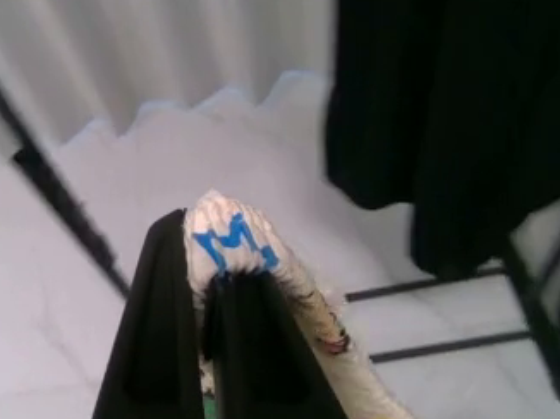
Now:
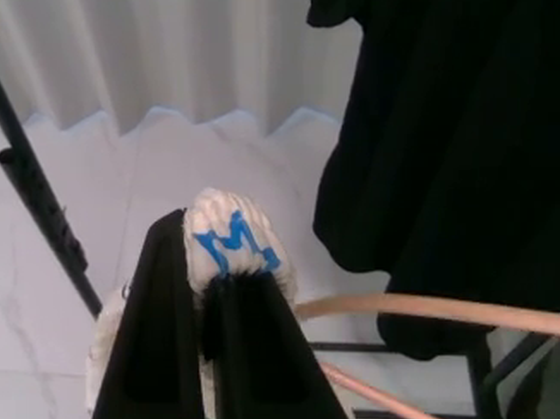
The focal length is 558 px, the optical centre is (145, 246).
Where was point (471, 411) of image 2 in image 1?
[520, 325]
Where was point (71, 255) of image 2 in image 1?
[95, 248]
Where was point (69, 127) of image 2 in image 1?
[67, 141]
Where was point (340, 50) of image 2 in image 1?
[312, 6]
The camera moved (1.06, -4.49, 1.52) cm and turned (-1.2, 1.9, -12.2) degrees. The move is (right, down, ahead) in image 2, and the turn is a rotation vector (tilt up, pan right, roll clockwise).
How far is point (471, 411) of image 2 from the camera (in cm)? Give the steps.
Same point in image 1: (520, 325)
Lens distortion: too large to triangulate
Estimated depth ≈ 108.4 cm
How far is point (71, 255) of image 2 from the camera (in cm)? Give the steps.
Same point in image 1: (95, 248)
Lens distortion: small
Corrected for the turn = (95, 248) rotated by (1.2, -1.9, 12.2) degrees = (78, 224)
Parallax in y = 224 - 255 = -31 px
Pixels from centre = 224 - 246 = -22 px
Depth = (focal length · move down - pixels from centre · move ahead) / parallax = (558 · (-4.49) - (-22) · 1.52) / (-31) = (-2505.42 - (-33.44)) / (-31) = -2471.98 / (-31) = 79.7 cm
